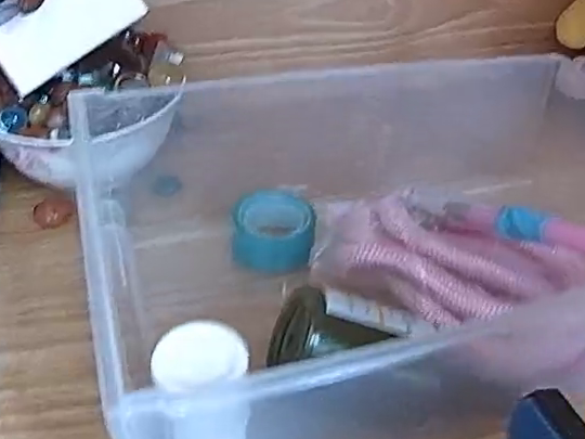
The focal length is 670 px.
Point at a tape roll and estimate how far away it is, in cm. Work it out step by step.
Location: (270, 224)
Opposite edges: (274, 190), (274, 273)
Size in the image = 273 - 190 = 83 px
Physical size: about 3.9 cm
Depth = focal length * physical size / size in the image = 670 * 3.9 / 83 = 31.5 cm
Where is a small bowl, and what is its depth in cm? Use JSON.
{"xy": [126, 151], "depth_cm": 29.9}
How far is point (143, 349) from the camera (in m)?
0.259
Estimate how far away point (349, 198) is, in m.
0.341
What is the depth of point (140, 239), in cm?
31.4
